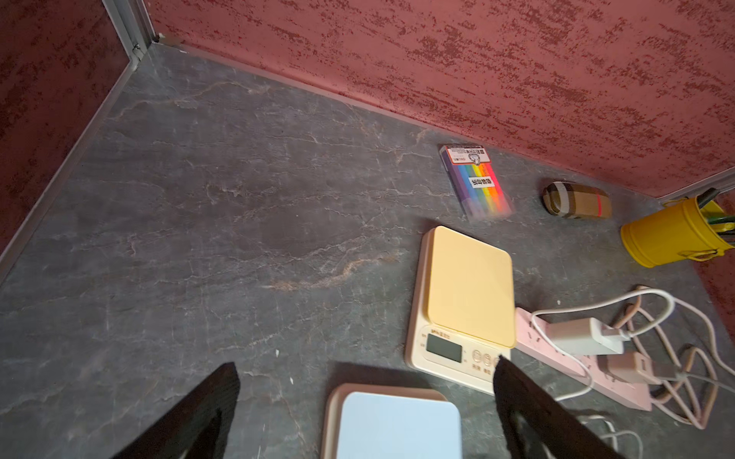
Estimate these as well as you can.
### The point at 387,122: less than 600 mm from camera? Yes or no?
Yes.

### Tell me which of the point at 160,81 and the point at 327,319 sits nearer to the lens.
The point at 327,319.

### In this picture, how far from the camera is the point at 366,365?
Around 285 mm.

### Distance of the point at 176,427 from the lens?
Around 66 mm.

